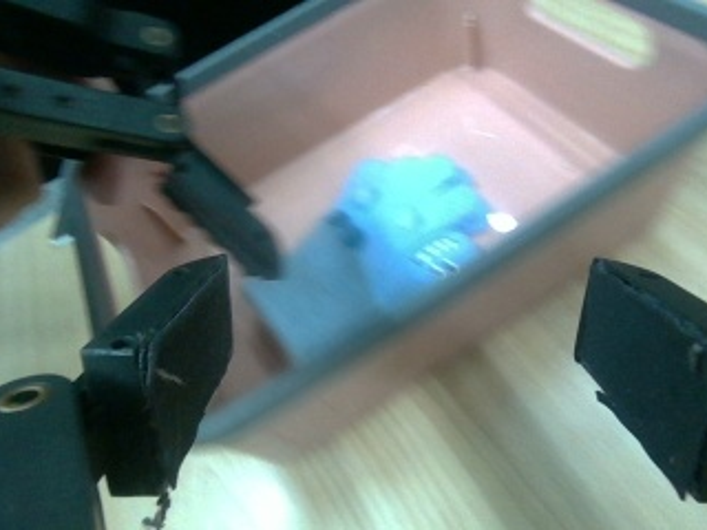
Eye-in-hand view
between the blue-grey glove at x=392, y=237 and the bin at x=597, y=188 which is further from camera the blue-grey glove
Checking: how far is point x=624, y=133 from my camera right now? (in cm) 25.0 centimeters
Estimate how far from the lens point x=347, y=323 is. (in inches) 8.9 inches
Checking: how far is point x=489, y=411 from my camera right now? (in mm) 213 millimeters
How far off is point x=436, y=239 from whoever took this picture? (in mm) 243 millimeters
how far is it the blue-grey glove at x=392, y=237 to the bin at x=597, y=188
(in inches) 4.3 inches
